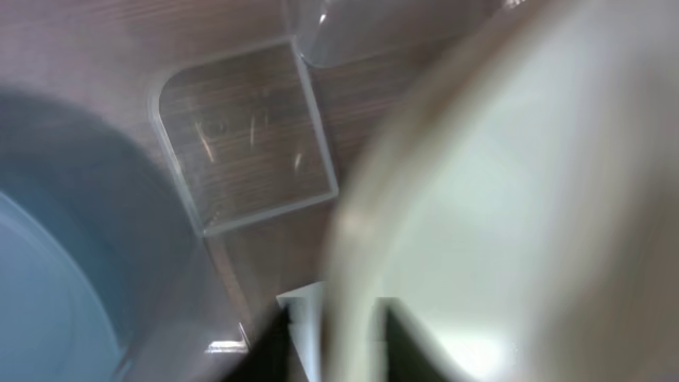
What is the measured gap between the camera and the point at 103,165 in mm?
155

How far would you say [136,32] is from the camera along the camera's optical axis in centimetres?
14.5

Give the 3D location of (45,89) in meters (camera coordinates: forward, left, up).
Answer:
(0.146, 0.127, 0.044)

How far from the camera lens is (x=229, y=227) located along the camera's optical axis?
0.169 metres

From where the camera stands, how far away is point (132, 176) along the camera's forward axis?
0.519 feet

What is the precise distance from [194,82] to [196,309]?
11.3cm

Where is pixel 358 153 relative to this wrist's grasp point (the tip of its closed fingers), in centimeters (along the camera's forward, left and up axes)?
(7.3, -0.9, 5.2)

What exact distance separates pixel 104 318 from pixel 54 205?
0.061 meters

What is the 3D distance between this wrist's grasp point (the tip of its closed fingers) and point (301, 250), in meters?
0.084

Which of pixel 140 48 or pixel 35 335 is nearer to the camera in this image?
pixel 140 48

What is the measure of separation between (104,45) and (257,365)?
0.152 meters

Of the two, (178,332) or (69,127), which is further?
(178,332)

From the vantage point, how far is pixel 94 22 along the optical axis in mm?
142

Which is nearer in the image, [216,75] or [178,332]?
[216,75]

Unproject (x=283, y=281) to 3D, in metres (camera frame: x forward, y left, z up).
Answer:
(0.180, 0.030, -0.047)

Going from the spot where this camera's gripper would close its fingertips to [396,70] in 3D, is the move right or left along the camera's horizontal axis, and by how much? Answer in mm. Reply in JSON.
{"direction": "right", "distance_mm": 27}

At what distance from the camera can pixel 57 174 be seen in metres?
0.154

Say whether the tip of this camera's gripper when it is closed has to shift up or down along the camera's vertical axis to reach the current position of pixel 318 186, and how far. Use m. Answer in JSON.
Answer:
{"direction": "up", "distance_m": 0.036}

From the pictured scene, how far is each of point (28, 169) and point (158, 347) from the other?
0.105 metres

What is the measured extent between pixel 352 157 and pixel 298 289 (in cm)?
7.5

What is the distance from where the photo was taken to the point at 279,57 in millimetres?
154

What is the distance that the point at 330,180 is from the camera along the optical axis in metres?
0.170

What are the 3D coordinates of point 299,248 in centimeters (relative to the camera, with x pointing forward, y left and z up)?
(17.6, 2.1, -2.9)

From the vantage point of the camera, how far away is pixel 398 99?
0.539ft

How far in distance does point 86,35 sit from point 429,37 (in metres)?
0.149
